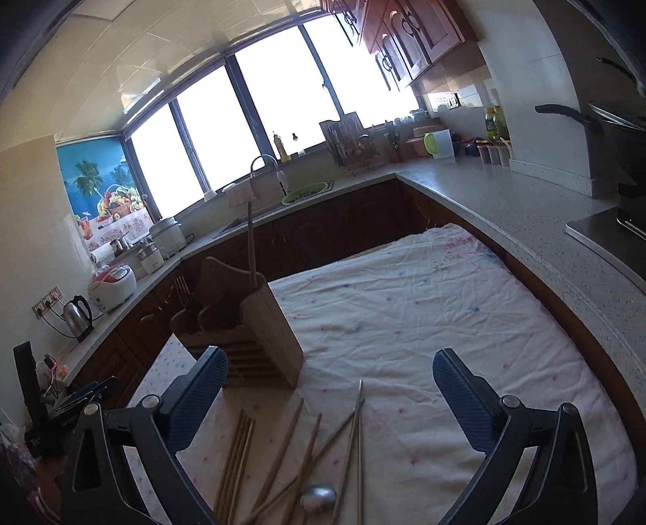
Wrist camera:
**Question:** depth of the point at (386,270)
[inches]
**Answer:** Close to 18.8 in.

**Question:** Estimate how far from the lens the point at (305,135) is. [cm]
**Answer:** 173.1 cm, roughly.

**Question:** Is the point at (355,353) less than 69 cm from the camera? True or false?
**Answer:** true

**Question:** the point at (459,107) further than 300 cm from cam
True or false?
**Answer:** false

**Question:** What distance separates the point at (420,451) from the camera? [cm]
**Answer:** The depth is 17.8 cm.

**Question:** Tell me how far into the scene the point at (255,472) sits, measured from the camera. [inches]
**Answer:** Estimated at 8.1 in.

